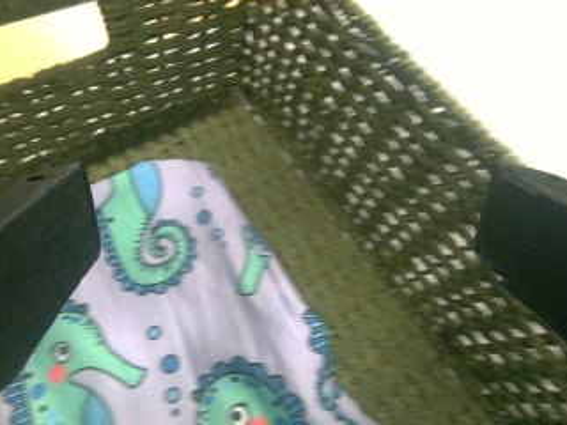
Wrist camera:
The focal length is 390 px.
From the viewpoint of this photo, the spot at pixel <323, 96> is 8.2 inches away.
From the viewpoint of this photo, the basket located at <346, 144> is 8.3 inches away.
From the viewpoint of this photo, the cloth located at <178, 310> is 7.3 inches away.
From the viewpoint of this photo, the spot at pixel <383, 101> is 6.9 inches away.
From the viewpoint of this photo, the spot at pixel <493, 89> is 13.2 inches away.
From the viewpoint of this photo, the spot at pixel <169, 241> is 7.7 inches away.
